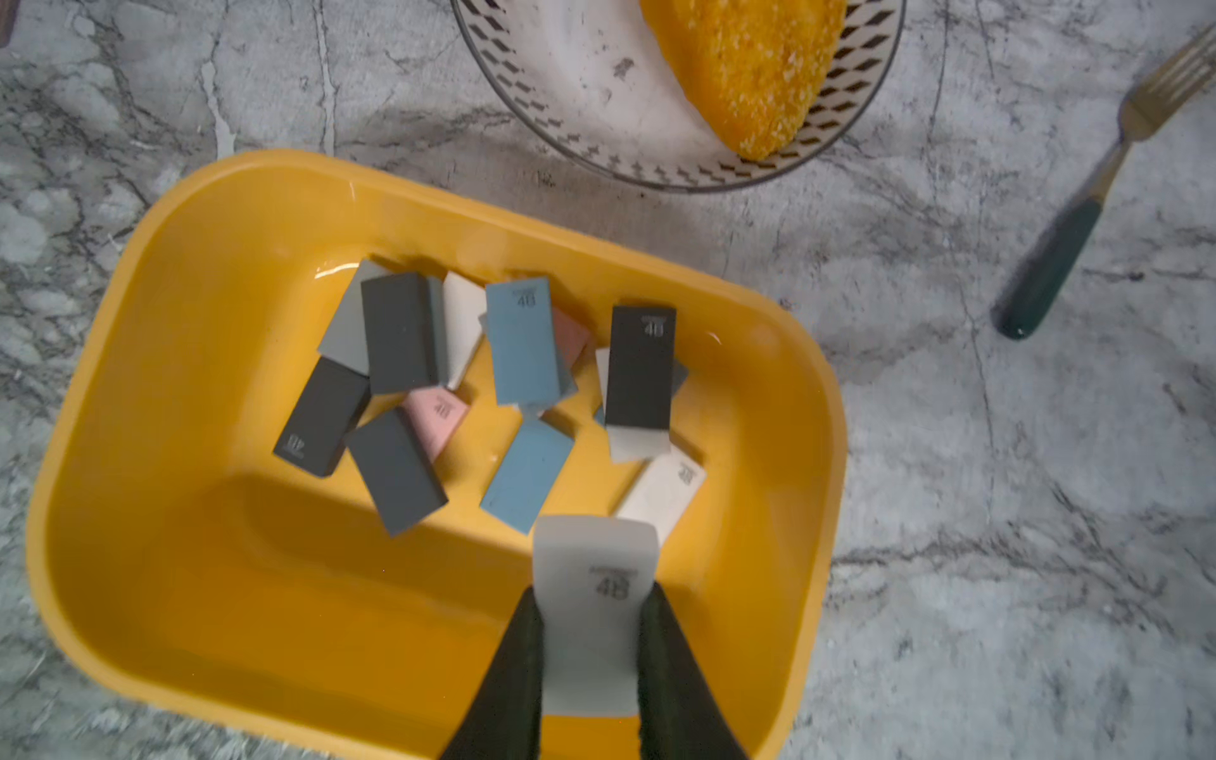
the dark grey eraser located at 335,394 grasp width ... 1.0 inches
